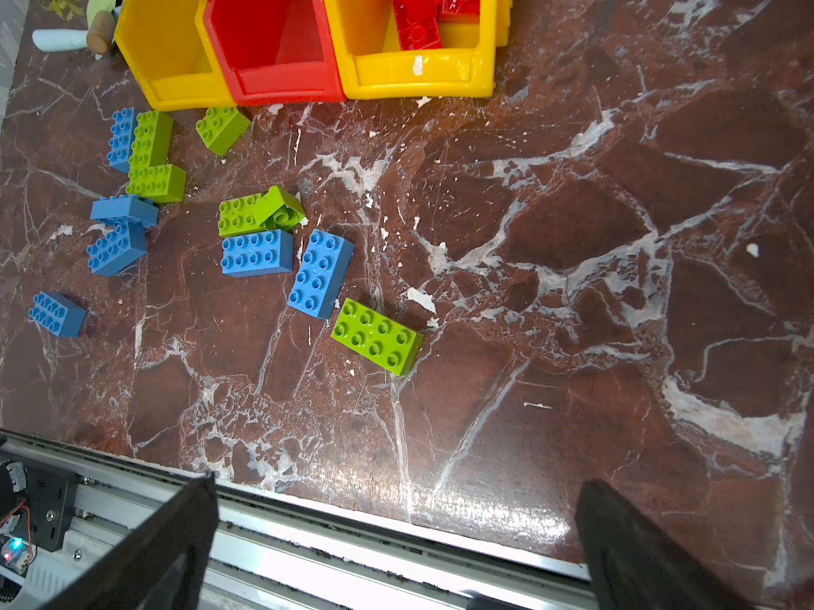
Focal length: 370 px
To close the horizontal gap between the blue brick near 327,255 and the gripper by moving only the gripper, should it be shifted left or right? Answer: left
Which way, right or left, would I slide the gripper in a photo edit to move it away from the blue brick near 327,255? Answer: right
